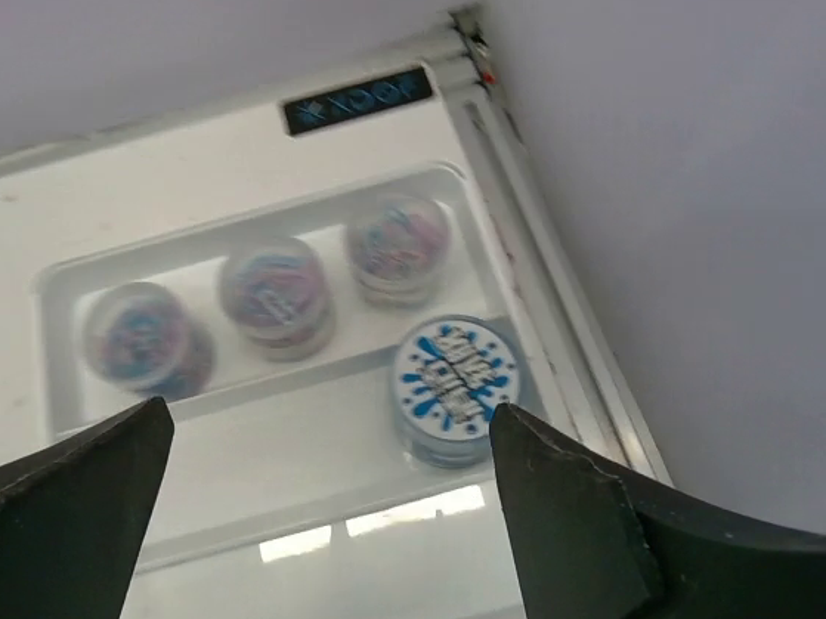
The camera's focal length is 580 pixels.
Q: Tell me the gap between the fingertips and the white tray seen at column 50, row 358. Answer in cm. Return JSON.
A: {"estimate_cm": 25.6}
